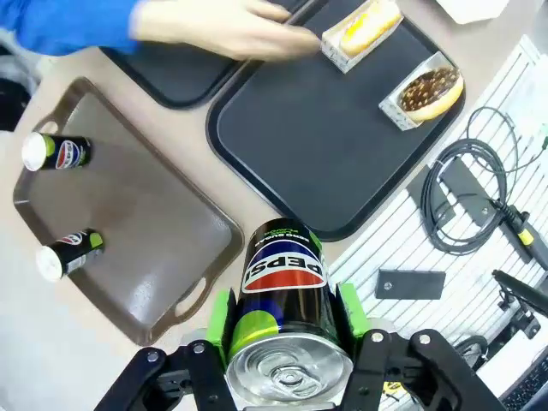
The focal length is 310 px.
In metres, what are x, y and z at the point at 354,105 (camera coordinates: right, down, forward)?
(0.111, -0.143, 0.402)

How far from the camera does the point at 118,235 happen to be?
1.485 ft

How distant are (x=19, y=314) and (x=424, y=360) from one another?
0.792m

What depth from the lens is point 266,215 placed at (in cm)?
43.4

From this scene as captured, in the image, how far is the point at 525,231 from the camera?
518mm

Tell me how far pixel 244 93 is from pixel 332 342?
377 millimetres

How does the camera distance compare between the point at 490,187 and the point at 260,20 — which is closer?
the point at 260,20

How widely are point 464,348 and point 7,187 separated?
1.039m

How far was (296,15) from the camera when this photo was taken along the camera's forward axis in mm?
385

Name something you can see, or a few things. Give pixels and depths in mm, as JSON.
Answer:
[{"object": "brown plastic tray", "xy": [163, 223], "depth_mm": 444}]

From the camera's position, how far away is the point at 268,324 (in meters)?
0.102

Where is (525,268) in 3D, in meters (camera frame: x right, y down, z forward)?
(0.613, 0.143, 0.571)

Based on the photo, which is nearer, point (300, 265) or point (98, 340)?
point (300, 265)

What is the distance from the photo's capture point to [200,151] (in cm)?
42.6

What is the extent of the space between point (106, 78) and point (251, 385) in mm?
491

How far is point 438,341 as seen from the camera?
0.089 metres

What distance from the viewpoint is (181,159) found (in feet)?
1.409

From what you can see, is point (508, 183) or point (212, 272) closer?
point (212, 272)
